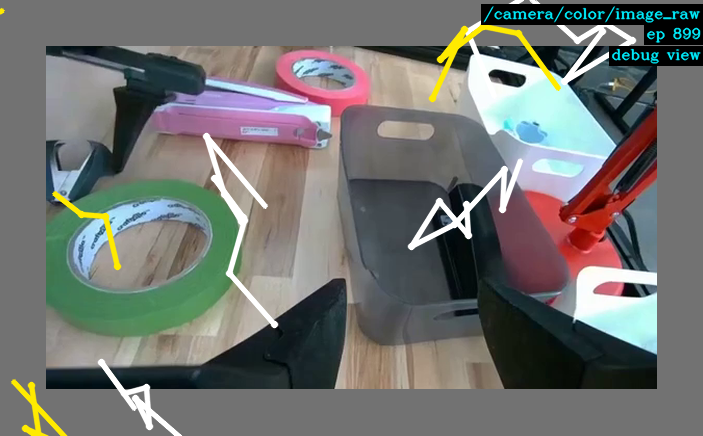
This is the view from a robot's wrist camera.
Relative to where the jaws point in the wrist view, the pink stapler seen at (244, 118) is 4.6 cm up.
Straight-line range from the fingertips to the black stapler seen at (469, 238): 17.5 cm.
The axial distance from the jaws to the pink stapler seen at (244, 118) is 25.4 cm.
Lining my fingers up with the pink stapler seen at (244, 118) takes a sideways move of 15.1 cm to the left.
